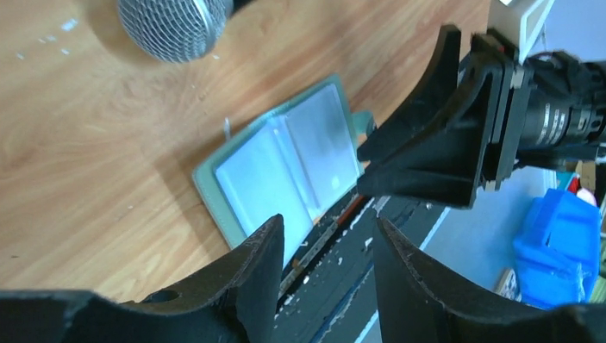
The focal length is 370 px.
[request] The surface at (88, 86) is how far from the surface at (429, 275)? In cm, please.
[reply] about 19.6 cm
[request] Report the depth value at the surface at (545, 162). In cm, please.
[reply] about 25.6 cm
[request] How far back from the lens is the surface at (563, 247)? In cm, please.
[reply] about 71.6 cm
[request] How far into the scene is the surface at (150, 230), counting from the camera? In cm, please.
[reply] about 23.6 cm
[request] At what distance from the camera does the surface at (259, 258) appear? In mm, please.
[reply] about 98 mm
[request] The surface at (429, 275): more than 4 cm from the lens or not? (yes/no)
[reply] yes
